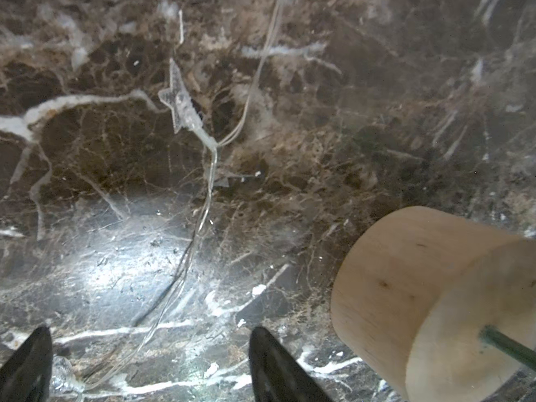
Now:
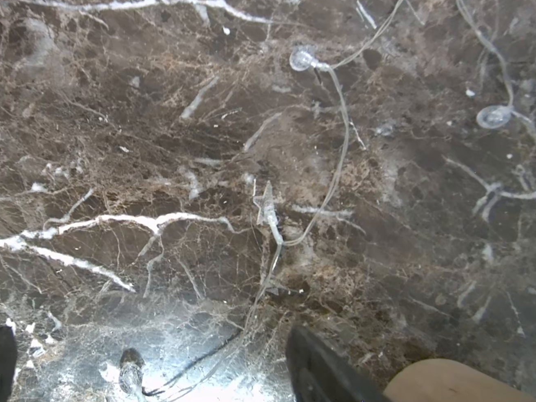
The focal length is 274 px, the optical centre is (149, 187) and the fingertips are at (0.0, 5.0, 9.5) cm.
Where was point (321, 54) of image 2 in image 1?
out of view
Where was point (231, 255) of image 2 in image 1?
[158, 148]
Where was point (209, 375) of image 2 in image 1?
[151, 302]
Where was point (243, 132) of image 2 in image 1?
out of view
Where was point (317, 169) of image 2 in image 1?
out of view
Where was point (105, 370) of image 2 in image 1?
[11, 340]
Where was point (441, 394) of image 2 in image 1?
[409, 253]
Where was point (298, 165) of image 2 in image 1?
out of view
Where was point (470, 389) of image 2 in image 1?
[440, 240]
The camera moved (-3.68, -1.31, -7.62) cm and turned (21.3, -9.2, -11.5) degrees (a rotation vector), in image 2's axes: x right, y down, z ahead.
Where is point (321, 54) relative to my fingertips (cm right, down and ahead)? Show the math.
Match in image 1: out of view, so can't triangulate
Depth by eye ≈ 22.0 cm
Right of the camera ≈ 13.8 cm
Down from the camera ≈ -10.0 cm
From the fingertips = (right, down, depth) - fingertips = (13.8, -10.0, 22.0) - (0.0, 5.0, 9.5) = (13.8, -15.0, 12.5) cm
Between the fingers? no
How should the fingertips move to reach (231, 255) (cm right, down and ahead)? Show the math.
Match in image 1: (158, 148)
Lens distortion: small
Without the rotation = (158, 148) rotated by (-21.3, 9.2, 11.5) degrees = (201, 258)
Shift in x = 201 - 231 = -30 px
Pixels from centre = 201 - 149 = 52 px
Depth = (focal length * move right - pixels from centre * move ahead) / shift = (274 * (-3.68) - 52 * (-7.62)) / (-30) = (-1008.32 - (-396.24)) / (-30) = -612.08 / (-30) = 20.4 cm
Right of the camera ≈ 6.1 cm
Down from the camera ≈ 4.8 cm
From the fingertips = (right, down, depth) - fingertips = (6.1, 4.8, 20.4) - (0.0, 5.0, 9.5) = (6.1, -0.2, 10.9) cm
Between the fingers? no
